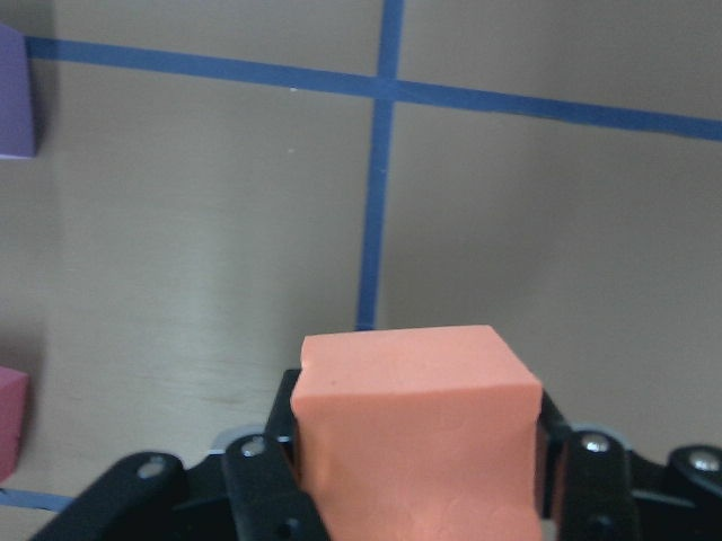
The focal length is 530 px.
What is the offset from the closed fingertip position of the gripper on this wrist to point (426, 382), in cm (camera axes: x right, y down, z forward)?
(0.3, -1.0, -2.7)

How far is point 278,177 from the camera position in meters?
0.265

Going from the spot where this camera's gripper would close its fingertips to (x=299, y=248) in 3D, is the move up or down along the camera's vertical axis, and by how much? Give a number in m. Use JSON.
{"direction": "up", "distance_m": 0.049}

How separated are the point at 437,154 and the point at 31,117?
0.201 m

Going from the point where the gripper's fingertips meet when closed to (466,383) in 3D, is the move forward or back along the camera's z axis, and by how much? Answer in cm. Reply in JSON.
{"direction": "back", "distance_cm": 2.9}

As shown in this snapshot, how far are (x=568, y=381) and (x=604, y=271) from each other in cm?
6.1

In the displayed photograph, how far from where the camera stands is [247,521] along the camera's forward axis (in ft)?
0.265

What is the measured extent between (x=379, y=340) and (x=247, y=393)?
0.483 ft

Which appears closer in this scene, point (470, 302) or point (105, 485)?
point (105, 485)

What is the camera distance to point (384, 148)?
0.263 metres

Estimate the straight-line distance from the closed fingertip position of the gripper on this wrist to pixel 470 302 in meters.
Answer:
0.123

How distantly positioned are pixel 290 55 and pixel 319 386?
185 millimetres

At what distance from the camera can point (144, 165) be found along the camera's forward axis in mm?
265

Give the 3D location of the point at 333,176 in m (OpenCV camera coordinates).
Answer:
(-0.019, -0.047, 0.265)

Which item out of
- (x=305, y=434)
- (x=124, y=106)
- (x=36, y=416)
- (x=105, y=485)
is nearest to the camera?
(x=105, y=485)

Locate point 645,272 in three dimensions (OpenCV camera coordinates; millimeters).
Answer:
(141, 2, 269)

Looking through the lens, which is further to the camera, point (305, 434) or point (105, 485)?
point (305, 434)

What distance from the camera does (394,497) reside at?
5.15 inches

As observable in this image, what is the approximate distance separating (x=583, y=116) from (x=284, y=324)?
0.600 ft

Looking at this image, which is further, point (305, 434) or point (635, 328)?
point (635, 328)

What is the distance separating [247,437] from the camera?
115mm

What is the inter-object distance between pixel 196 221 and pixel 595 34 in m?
0.217

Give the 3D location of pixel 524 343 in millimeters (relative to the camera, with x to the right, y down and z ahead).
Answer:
(80, 39, 276)

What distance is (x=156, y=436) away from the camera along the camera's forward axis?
28.6 centimetres

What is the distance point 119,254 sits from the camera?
27.2 centimetres

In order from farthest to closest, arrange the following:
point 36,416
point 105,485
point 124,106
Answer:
point 36,416 > point 124,106 > point 105,485

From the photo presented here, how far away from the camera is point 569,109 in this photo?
259 millimetres
